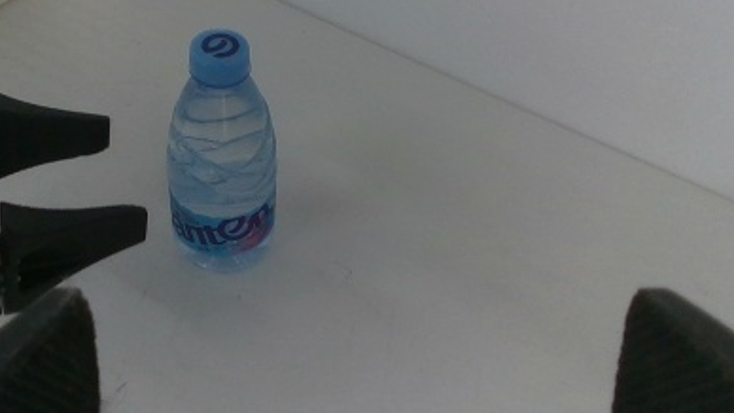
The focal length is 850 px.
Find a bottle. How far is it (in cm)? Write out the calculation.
Pixel: (222, 131)
Edges: (169, 149), (275, 149)
Size in the image = 275 - 169 = 106 px
Actual size ~ 6.1 cm
Depth = focal length * actual size / size in the image = 850 * 6.1 / 106 = 48.9 cm
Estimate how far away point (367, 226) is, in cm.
57.8
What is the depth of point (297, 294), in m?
0.535
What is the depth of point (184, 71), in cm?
67.5
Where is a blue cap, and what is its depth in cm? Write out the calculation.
Pixel: (218, 46)
Edges: (190, 57), (248, 57)
Size in the image = 248 - 190 = 58 px
Actual size ~ 3.0 cm
Depth = focal length * actual size / size in the image = 850 * 3.0 / 58 = 44.0 cm
